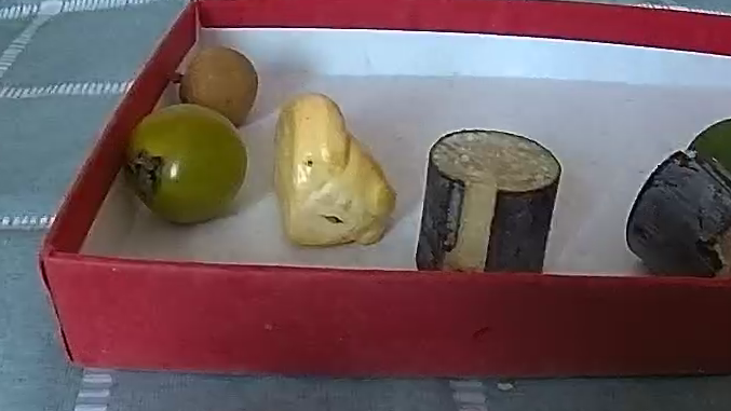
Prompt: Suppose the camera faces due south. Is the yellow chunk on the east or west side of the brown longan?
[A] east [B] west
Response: B

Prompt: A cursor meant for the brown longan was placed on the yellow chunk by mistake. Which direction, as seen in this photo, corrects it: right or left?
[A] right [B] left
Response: B

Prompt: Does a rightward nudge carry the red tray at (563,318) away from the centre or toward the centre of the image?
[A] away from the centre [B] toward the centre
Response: A

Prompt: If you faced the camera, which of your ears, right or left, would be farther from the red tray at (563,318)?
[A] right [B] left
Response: A

